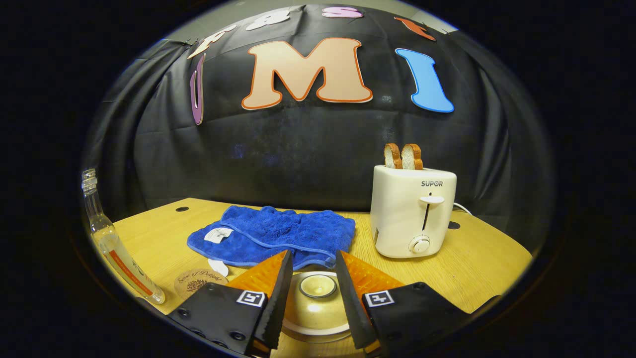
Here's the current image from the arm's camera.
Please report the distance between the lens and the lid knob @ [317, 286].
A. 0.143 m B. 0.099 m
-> B
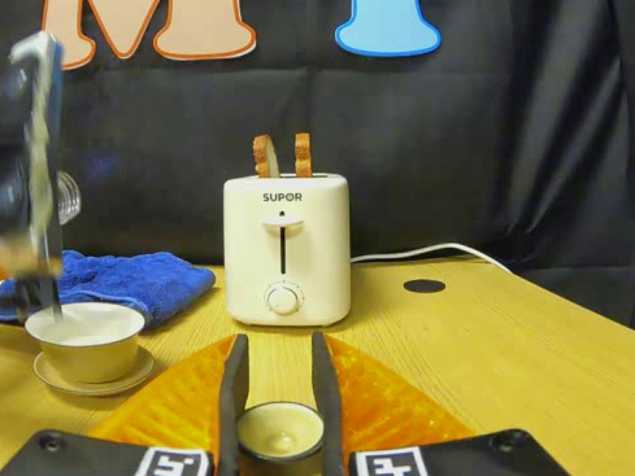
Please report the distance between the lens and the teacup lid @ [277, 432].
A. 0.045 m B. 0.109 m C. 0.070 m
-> B
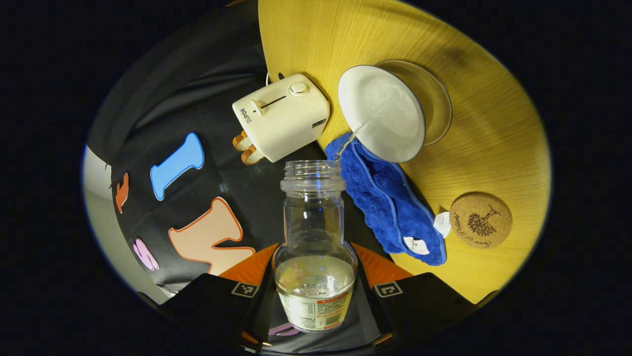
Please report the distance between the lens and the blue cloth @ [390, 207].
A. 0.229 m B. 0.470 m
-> A
